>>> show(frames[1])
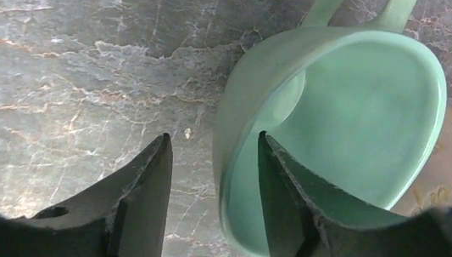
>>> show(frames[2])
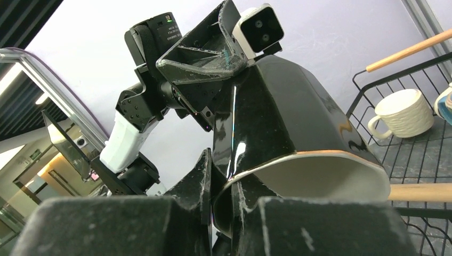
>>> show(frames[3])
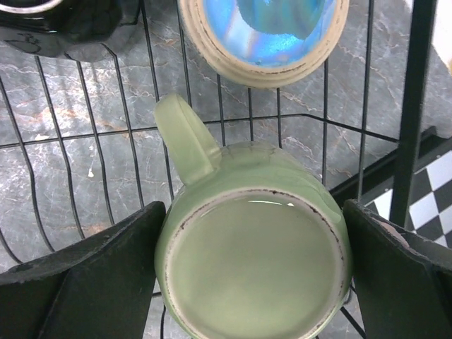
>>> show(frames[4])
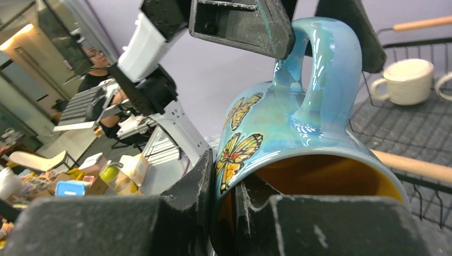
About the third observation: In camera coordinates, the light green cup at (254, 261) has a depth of 11.0 cm.
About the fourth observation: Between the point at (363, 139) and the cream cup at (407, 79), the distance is 17.9 cm.
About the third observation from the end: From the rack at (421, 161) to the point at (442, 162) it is 3.9 cm.
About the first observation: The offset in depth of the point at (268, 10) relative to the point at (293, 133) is -2.7 cm.
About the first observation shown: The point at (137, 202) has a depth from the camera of 8.5 cm.
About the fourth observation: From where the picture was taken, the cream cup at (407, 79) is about 56.6 cm away.
